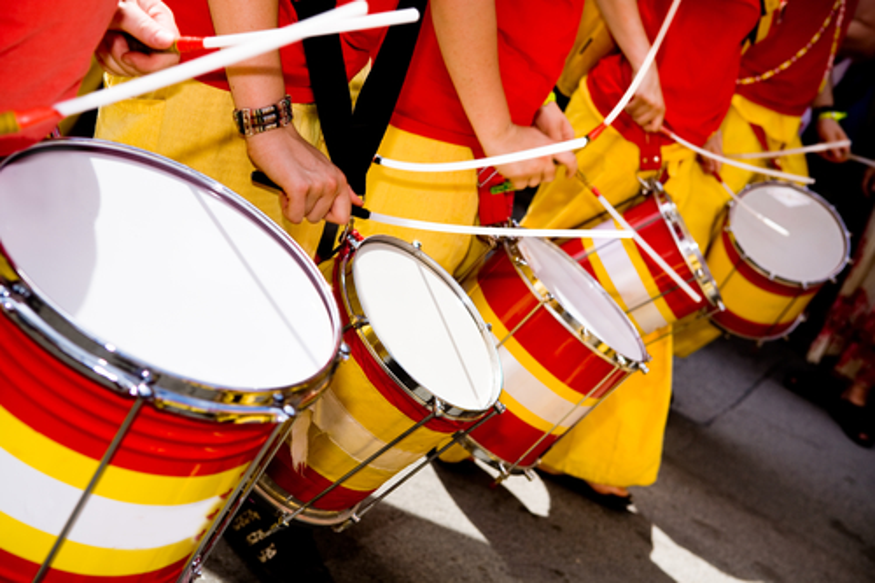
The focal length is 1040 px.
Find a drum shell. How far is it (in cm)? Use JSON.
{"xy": [363, 419], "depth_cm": 107.9}
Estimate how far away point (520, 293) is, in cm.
130.0
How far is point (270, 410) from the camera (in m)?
0.82
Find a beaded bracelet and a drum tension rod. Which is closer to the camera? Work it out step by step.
Beaded bracelet: at (263, 118), depth ≈ 100.3 cm
Drum tension rod: at (413, 471), depth ≈ 119.3 cm
Comparison: 100.3 < 119.3
Answer: beaded bracelet
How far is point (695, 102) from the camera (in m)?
1.69
